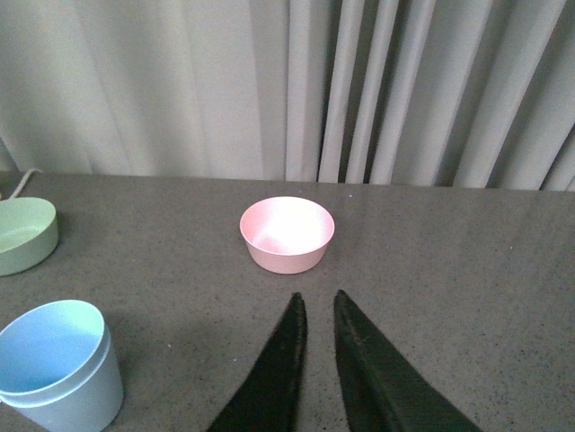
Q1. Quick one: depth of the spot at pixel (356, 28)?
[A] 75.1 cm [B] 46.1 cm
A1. B

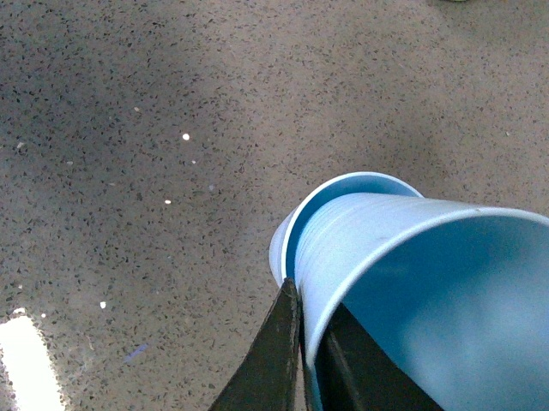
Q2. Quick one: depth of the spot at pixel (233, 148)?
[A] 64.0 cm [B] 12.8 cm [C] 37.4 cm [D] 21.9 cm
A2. D

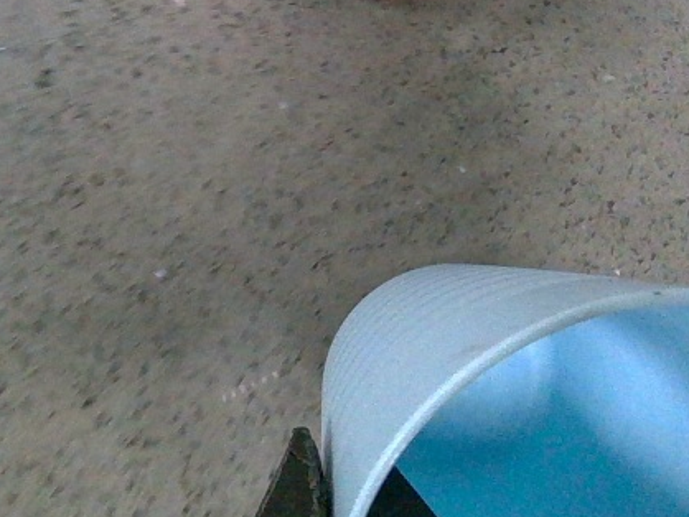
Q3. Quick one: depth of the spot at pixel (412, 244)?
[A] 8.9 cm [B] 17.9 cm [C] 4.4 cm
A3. B

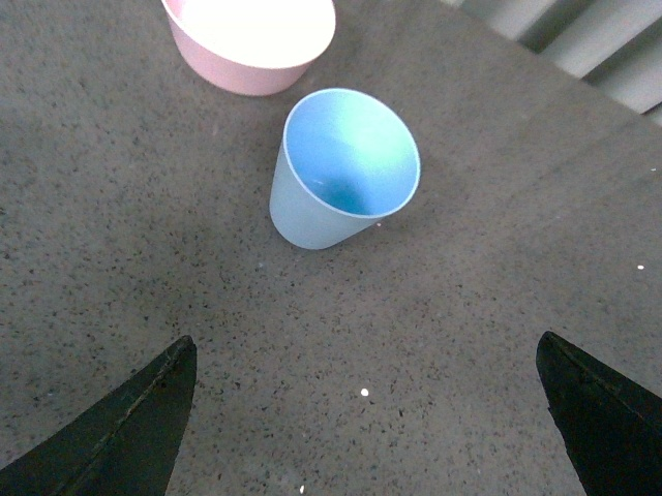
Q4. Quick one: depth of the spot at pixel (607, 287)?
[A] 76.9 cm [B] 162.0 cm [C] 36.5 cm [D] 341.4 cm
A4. C

